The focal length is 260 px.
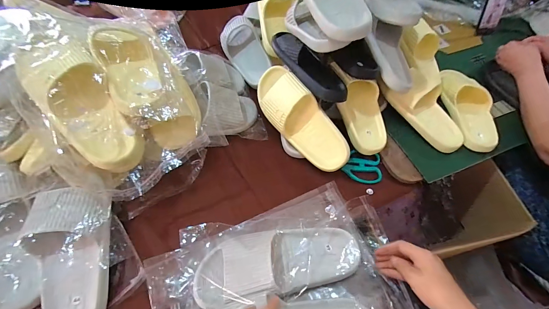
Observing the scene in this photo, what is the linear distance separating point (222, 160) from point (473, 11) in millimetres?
1042

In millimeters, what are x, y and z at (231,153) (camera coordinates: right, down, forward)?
(-97, -2, 591)

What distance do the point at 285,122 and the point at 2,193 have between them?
1.608ft

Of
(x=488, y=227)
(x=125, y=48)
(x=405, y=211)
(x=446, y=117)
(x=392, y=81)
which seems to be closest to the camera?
(x=125, y=48)

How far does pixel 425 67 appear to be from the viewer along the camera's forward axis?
72.2 centimetres

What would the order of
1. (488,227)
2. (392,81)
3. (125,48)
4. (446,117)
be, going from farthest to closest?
(488,227) → (446,117) → (392,81) → (125,48)

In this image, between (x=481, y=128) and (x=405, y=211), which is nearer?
(x=481, y=128)

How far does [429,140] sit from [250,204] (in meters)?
0.434

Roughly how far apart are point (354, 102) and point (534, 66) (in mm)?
477

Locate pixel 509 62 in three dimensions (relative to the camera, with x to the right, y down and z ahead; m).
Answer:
(0.628, -0.248, 0.713)

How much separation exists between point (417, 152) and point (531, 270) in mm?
446

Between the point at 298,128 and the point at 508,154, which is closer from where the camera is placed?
the point at 298,128

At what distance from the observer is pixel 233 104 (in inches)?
24.45

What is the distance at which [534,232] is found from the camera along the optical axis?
2.189 feet

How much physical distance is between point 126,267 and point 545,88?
974mm

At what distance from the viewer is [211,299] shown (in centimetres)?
42.5

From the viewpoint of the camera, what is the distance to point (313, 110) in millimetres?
558

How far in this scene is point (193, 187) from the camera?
53.9 cm

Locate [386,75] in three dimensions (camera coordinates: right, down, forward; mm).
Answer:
(239, -169, 568)

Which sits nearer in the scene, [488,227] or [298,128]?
[298,128]

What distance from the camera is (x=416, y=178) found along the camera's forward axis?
1.864 ft

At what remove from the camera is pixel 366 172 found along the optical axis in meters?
0.591

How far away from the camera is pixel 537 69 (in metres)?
0.653
